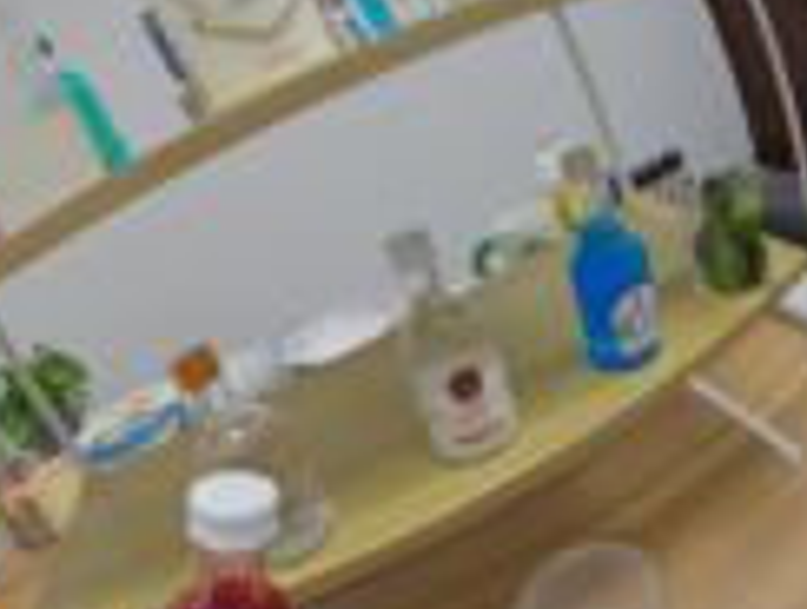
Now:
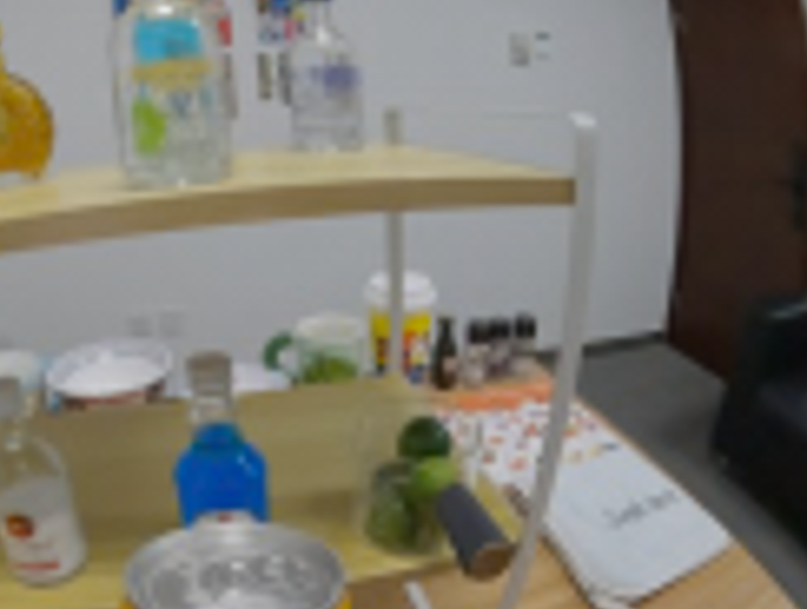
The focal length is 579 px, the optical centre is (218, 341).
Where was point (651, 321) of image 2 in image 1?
[743, 148]
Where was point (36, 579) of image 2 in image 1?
[478, 452]
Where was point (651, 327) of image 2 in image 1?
[746, 154]
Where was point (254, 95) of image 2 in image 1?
hidden
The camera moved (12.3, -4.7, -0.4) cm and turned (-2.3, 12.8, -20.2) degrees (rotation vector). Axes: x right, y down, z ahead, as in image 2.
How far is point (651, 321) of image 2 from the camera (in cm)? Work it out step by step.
In image 1: (743, 148)
Lens distortion: too large to triangulate
Depth by eye: about 236.1 cm
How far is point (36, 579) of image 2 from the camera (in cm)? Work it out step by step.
In image 1: (478, 452)
Lens distortion: too large to triangulate
Depth by eye: about 24.2 cm
